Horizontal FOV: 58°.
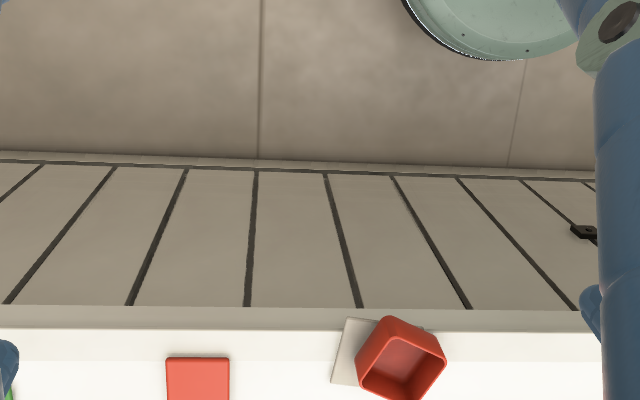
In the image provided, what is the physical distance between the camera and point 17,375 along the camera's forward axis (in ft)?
1.966

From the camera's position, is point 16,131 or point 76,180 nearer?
point 76,180

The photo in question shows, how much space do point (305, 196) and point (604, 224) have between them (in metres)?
1.090

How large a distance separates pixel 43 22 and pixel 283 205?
2.098 feet

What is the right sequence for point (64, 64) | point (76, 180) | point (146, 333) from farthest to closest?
point (64, 64), point (76, 180), point (146, 333)

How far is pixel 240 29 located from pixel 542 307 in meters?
0.825

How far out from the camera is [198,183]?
1.177m

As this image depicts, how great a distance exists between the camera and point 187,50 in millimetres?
1245

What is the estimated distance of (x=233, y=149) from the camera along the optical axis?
4.372 ft

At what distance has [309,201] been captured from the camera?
1121 mm

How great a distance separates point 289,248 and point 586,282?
45.6cm

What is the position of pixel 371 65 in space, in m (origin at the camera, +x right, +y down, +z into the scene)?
(0.114, -0.298, 1.287)

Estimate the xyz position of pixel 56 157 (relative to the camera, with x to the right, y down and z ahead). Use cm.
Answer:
(-57.6, -9.3, 126.9)

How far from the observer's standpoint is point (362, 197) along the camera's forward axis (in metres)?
1.159

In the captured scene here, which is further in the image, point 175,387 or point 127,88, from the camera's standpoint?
point 127,88

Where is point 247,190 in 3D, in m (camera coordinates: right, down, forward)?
(-0.144, -0.019, 1.156)

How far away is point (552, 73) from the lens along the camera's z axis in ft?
4.351

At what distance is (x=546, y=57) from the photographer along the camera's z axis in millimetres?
1312

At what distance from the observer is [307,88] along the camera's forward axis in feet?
4.248

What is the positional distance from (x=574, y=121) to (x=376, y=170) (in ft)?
1.608

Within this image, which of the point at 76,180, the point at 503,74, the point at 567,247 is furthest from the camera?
the point at 503,74

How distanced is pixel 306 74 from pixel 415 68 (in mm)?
244

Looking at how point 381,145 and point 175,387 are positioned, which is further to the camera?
point 381,145
